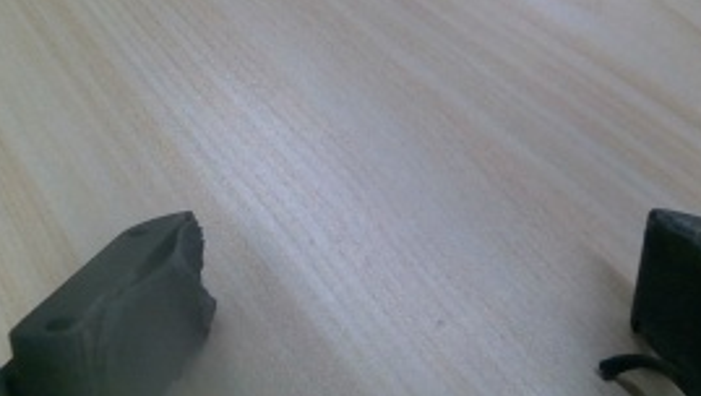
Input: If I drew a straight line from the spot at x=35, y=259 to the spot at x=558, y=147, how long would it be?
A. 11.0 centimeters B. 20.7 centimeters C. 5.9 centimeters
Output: A. 11.0 centimeters
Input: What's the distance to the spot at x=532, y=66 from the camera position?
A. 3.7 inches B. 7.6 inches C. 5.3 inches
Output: C. 5.3 inches
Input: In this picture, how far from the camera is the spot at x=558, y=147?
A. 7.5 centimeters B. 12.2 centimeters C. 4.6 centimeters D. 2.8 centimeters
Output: B. 12.2 centimeters
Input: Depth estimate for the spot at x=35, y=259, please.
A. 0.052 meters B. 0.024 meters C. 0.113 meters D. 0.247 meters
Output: C. 0.113 meters
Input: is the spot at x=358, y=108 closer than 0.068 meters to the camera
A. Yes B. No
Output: B. No
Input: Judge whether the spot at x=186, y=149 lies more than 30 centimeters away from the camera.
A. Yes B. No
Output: B. No
